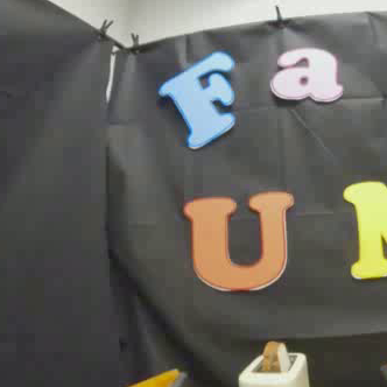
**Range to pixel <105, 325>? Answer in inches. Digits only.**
42.6

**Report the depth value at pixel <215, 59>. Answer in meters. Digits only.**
1.376

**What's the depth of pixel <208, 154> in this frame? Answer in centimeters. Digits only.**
123.9

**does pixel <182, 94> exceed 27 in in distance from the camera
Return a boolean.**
true

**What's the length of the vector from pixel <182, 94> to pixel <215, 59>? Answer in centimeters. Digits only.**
20.5

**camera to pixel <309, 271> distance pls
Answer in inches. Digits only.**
38.9

